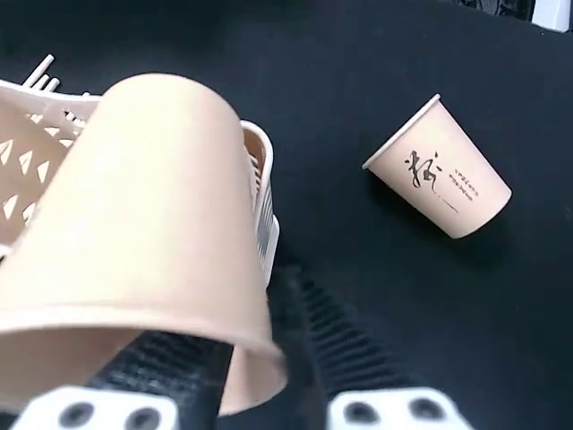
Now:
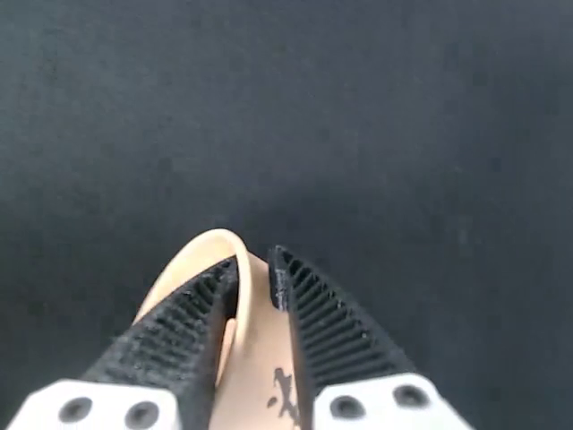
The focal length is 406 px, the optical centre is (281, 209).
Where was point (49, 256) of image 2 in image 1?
[320, 159]
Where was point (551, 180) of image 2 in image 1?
out of view
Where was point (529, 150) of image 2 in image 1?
out of view
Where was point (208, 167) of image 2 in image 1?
hidden
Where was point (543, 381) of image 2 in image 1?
out of view
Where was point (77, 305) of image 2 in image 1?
[331, 185]
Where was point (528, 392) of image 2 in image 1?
out of view
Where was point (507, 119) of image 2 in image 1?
out of view
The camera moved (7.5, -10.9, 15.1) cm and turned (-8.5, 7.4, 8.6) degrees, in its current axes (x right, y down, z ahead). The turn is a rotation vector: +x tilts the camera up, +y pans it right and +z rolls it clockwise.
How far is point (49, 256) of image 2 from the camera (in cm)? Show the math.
Same point in image 1: (320, 159)
Lens distortion: small
Corrected for the turn = (320, 159) rotated by (8.5, -7.4, -8.6) degrees = (255, 95)
Disparity in x = 255 - 49 = 206 px
Pixels from centre = 255 - 281 = -26 px
Depth = (focal length · move right - pixels from centre · move ahead) / disparity = (406 · 7.5 - (-26) · 15.1) / 206 = (3045 - (-392.6)) / 206 = 3437.6 / 206 = 16.7 cm
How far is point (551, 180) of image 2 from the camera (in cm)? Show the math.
Same point in image 1: out of view, so can't triangulate
Depth ≈ 18.2 cm
